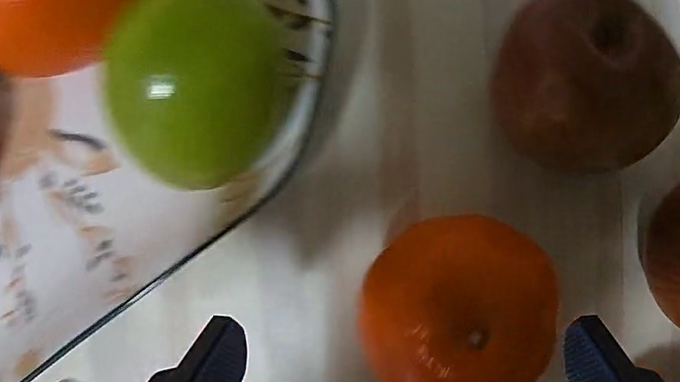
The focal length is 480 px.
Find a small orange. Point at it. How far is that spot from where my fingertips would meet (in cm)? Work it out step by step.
Where the fingertips would meet: at (401, 313), depth ≈ 13.1 cm
Small orange: at (457, 311), depth ≈ 12.3 cm
Forward = object depth - fingertip depth = 12.3 - 13.1 = -0.8 cm
Right of the fingertips ≈ 1.5 cm
Down from the fingertips ≈ -0.2 cm
Straight-line distance = √(forward² + right² + down²) = √((-0.8)² + 1.5² + (-0.2)²) = 1.7 cm
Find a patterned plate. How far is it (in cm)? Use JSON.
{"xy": [275, 160], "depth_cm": 14.0}
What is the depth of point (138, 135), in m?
0.109
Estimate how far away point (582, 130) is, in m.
0.125
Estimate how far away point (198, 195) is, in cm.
15.0
